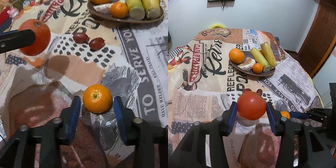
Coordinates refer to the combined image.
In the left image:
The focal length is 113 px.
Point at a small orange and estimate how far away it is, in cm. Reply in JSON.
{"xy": [97, 101], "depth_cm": 11.6}
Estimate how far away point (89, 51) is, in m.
0.193
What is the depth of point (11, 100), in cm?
14.6
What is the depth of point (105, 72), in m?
0.163
